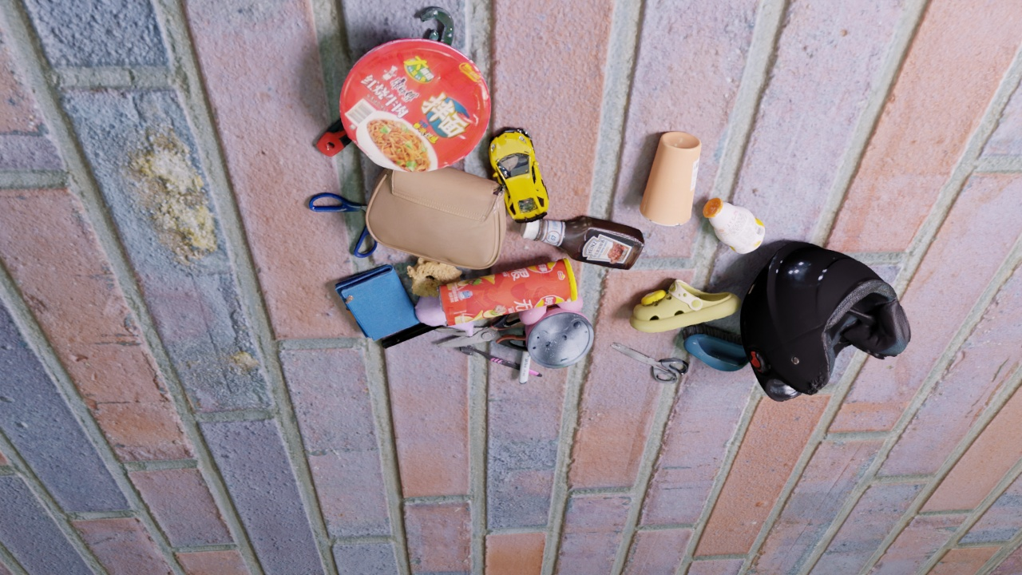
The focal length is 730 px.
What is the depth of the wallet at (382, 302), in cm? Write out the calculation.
Edges: (360, 272), (391, 335)
True size ≈ 11.9 cm
Size in pixels = √((391 − 360)² + (335 − 272)²) = 70 px
Distance from the camera = focal length × true size / size in pixels = 730 × 11.9 / 70 = 124.1 cm
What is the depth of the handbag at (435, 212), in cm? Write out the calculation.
Edges: (365, 218), (506, 218)
True size ≈ 20.7 cm
Size in pixels = 506 − 365 = 141 px
Distance from the camera = focal length × true size / size in pixels = 730 × 20.7 / 141 = 107.2 cm
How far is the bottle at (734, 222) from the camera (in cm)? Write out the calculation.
Edges: (705, 204), (761, 244)
True size ≈ 10.9 cm
Size in pixels = √((761 − 705)² + (244 − 204)²) = 69 px
Distance from the camera = focal length × true size / size in pixels = 730 × 10.9 / 69 = 115.3 cm
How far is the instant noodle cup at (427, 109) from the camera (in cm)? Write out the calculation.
Edges: (340, 104), (490, 104)
True size ≈ 19.6 cm
Size in pixels = 490 − 340 = 150 px
Distance from the camera = focal length × true size / size in pixels = 730 × 19.6 / 150 = 95.4 cm
